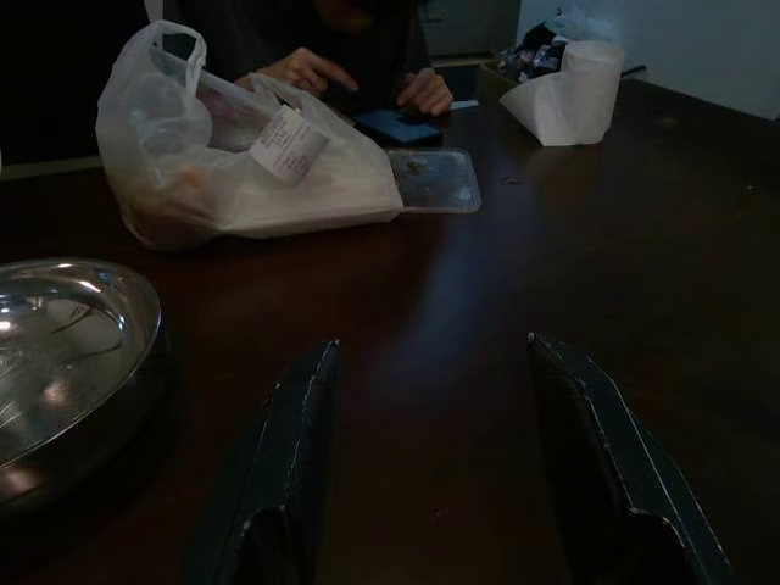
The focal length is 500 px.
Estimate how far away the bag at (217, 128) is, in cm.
44.7
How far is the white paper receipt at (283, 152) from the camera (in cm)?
41.8
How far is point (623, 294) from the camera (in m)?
0.39
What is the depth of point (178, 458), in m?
0.27
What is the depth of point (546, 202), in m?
0.53
